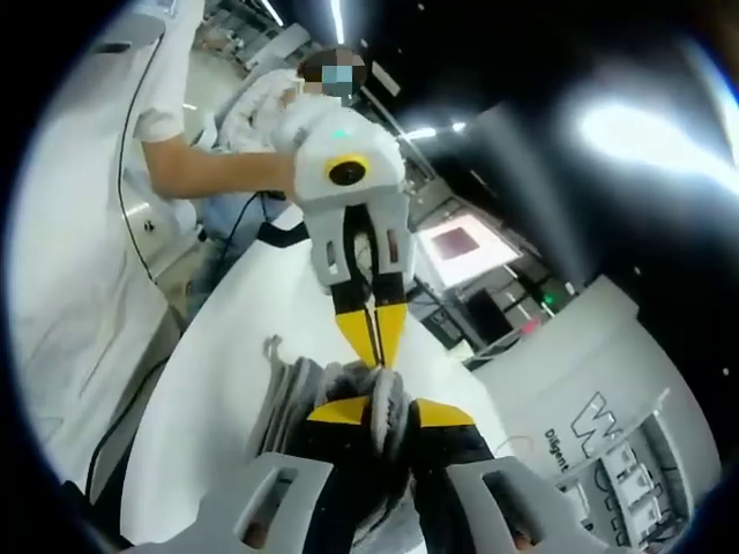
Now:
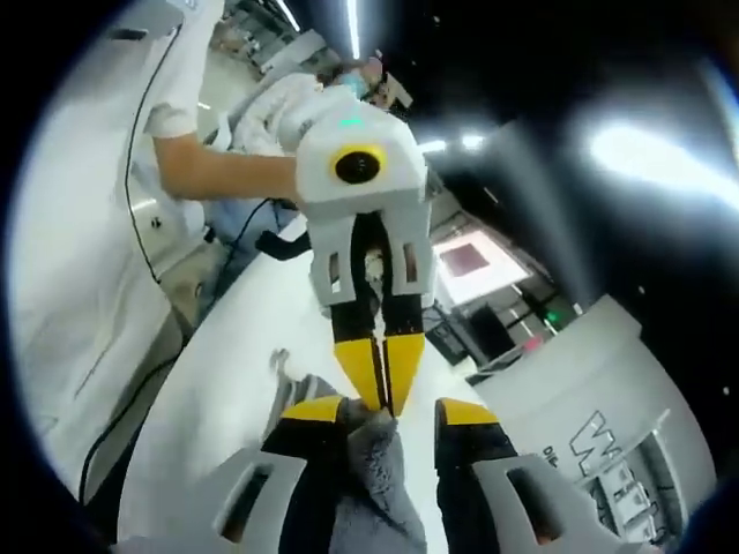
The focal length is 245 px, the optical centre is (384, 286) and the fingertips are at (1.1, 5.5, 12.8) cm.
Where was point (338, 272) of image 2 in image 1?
[334, 257]
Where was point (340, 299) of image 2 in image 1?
[337, 279]
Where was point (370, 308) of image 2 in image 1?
[362, 285]
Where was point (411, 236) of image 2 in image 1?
[393, 222]
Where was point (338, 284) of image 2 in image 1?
[335, 267]
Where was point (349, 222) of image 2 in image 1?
[340, 214]
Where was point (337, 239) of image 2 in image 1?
[331, 228]
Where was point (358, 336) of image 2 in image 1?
[354, 308]
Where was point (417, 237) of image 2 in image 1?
[397, 223]
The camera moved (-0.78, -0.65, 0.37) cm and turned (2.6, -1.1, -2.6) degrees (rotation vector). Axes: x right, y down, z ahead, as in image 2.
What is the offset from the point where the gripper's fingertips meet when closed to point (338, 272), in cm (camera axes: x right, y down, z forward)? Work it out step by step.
Same point in image 1: (334, 257)
Lens distortion: small
Corrected for the turn = (334, 257) rotated by (-2.6, 1.1, 2.6) degrees = (340, 266)
Shift in y = 266 − 272 = -6 px, too small to triangulate
Depth ≈ 14.7 cm
Right of the camera = (x − centre x) × depth ÷ focal length = (338 − 384) × 14.7 ÷ 245 = -2.8 cm
Down from the camera = (y − centre y) × depth ÷ focal length = (272 − 286) × 14.7 ÷ 245 = -0.8 cm
Offset = (right, down, depth) − fingertips = (-2.8, -0.8, 14.7) − (1.1, 5.5, 12.8) = (-3.9, -6.3, 1.9) cm
Between the fingers? no
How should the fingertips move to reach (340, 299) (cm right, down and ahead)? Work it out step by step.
Same point in image 1: (337, 279)
Lens distortion: small
Corrected for the turn = (337, 279) rotated by (-2.6, 1.1, 2.6) degrees = (342, 288)
Shift in y = 288 − 299 = -11 px
Pixels from centre = 288 − 286 = 2 px
Depth = (focal length × move down − pixels from centre × move ahead) ÷ shift = (245 × (-0.65) − 2 × 0.37) ÷ (-11) = (-159.25 − 0.74) ÷ (-11) = -159.99 ÷ (-11) = 14.5 cm
Right of the camera = (x − centre x) × depth ÷ focal length = (340 − 384) × 14.5 ÷ 245 = -2.6 cm
Down from the camera = (y − centre y) × depth ÷ focal length = (299 − 286) × 14.5 ÷ 245 = 0.8 cm
Offset = (right, down, depth) − fingertips = (-2.6, 0.8, 14.5) − (1.1, 5.5, 12.8) = (-3.7, -4.7, 1.7) cm
Between the fingers? no
